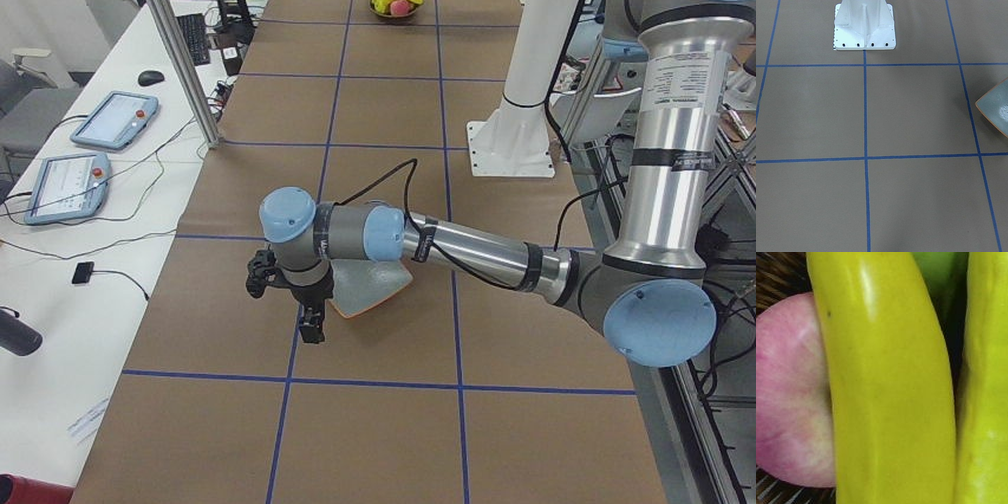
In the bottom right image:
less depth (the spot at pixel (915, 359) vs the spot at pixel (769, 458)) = The spot at pixel (915, 359).
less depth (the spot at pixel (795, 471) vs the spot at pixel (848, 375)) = The spot at pixel (848, 375).
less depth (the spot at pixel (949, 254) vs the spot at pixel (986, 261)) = The spot at pixel (986, 261).
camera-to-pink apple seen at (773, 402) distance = 18.0 centimetres.
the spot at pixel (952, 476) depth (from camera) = 17.0 centimetres.
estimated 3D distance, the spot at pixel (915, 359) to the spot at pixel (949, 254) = 5.8 centimetres.
